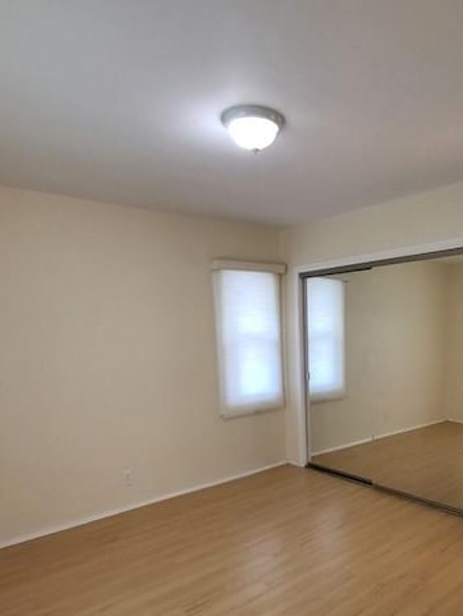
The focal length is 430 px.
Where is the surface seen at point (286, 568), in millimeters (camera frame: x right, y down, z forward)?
(347, 1670, 2483)

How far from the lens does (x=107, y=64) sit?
1.96 m

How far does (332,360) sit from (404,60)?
3.43 metres

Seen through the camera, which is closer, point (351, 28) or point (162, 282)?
point (351, 28)

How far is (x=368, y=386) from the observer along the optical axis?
5.11 metres

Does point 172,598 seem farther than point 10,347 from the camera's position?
No

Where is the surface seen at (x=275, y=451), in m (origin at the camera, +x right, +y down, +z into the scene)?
(0.51, 1.64, 4.60)

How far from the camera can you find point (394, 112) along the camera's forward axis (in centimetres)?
218

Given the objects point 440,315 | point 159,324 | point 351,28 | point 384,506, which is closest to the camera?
point 351,28

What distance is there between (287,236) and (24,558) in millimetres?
3632

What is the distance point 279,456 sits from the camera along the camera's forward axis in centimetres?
463

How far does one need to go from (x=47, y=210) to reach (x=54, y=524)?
241 cm

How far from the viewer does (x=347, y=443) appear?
489 cm

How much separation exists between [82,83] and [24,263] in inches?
69.9

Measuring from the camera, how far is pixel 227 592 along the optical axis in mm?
2313

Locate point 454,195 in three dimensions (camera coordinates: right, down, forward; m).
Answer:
(1.68, -0.82, 3.11)

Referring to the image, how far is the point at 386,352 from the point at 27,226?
4.05 m

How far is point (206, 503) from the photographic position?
12.1 ft

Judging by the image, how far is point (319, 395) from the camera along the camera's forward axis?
4.65 m

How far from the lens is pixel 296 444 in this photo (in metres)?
4.56

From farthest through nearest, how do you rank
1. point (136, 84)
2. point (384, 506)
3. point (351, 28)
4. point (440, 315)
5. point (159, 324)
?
point (440, 315) > point (159, 324) > point (384, 506) > point (136, 84) > point (351, 28)

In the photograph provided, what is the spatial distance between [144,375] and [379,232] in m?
2.40

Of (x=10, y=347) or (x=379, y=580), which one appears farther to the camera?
(x=10, y=347)
